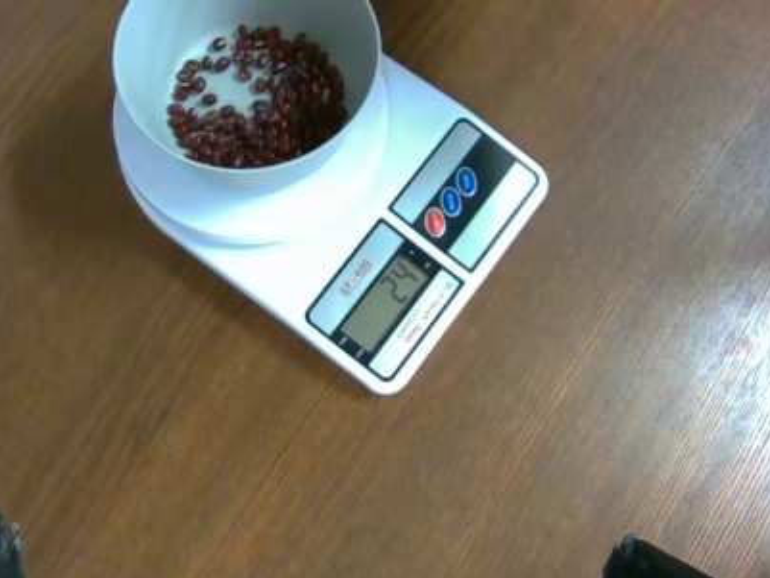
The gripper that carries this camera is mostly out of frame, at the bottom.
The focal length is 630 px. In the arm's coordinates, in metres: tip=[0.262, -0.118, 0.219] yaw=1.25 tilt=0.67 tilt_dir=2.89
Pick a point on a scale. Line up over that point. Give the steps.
Scale: at (361, 250)
Going straight down, the gripper lands at: (341, 509)
Gap right in the picture ≈ 0.010 m
Gap up in the picture ≈ 0.131 m
Picture right, in the arm's axes = (cos(yaw), sin(yaw)) = (cos(1.25), sin(1.25)) = (0.315, 0.949)
Picture up, in the arm's axes = (-sin(yaw), cos(yaw)) = (-0.949, 0.315)
Move = gap right × picture right + gap up × picture up = 0.010 × (0.315, 0.949) + 0.131 × (-0.949, 0.315) = (-0.121, 0.051) m
Target = tip + move = (0.262, -0.118) + (-0.121, 0.051) = (0.141, -0.067) m
Length of the move = √((-0.121)² + 0.051²) = 0.131 m
Lined up to begin with (within 0.02 m)? 0.131 ≥ 0.02, so no
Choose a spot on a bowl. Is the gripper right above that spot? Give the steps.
Bowl: at (169, 29)
Going straight down, the gripper lands at: (341, 509)
Gap right in the picture ≈ -0.084 m
Gap up in the picture ≈ 0.231 m
Picture right, in the arm's axes = (cos(yaw), sin(yaw)) = (cos(1.25), sin(1.25)) = (0.315, 0.949)
Picture up, in the arm's axes = (-sin(yaw), cos(yaw)) = (-0.949, 0.315)
Move = gap right × picture right + gap up × picture up = -0.084 × (0.315, 0.949) + 0.231 × (-0.949, 0.315) = (-0.246, -0.007) m
Target = tip + move = (0.262, -0.118) + (-0.246, -0.007) = (0.016, -0.125) m
Length of the move = √((-0.246)² + (-0.007)²) = 0.246 m
Lined up (within 0.02 m)? 0.246 ≥ 0.02, so no
